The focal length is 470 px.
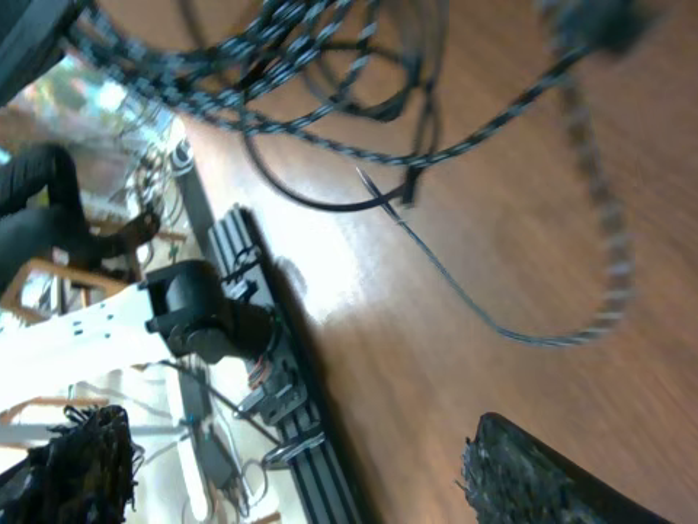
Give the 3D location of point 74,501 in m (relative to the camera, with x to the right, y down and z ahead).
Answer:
(-0.043, 0.037, 0.069)

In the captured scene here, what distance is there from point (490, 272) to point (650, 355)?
0.431 ft

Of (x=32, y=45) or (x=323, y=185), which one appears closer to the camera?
(x=32, y=45)

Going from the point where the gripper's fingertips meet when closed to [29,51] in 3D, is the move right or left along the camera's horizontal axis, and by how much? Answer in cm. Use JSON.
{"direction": "left", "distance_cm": 10.7}

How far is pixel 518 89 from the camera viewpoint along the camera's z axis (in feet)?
1.520

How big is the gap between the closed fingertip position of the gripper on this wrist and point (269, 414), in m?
0.423

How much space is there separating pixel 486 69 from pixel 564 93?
88 millimetres

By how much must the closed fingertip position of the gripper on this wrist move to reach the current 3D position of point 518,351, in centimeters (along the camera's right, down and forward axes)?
(14.6, 3.9, 30.5)

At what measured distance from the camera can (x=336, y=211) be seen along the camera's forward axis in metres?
0.556

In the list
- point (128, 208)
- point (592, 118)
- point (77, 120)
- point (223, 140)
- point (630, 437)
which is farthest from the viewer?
point (128, 208)

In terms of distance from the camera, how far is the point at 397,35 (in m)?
0.575

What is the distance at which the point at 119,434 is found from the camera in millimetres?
85

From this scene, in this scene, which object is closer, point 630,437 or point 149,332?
point 630,437

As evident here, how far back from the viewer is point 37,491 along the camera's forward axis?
0.195ft

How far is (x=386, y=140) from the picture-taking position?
1.778ft

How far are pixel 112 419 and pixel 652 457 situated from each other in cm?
36.5

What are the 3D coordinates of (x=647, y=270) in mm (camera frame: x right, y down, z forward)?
(217, 6, 364)

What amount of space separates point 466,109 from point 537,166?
0.103 m

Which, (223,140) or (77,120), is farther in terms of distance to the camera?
(77,120)

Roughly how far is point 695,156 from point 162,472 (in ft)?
6.261

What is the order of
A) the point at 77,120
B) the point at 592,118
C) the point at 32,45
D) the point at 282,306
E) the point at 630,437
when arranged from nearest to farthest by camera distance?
the point at 32,45, the point at 630,437, the point at 592,118, the point at 282,306, the point at 77,120

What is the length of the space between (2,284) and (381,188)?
5.186 feet

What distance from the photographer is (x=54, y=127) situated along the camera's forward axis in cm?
229.2

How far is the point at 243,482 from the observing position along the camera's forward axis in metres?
1.513

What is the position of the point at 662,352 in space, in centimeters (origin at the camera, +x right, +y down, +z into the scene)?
(21.6, 6.3, 34.5)

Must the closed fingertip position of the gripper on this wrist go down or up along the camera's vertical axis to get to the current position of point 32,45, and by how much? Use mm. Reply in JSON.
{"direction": "up", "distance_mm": 113}

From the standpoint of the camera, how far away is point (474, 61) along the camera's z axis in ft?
1.643
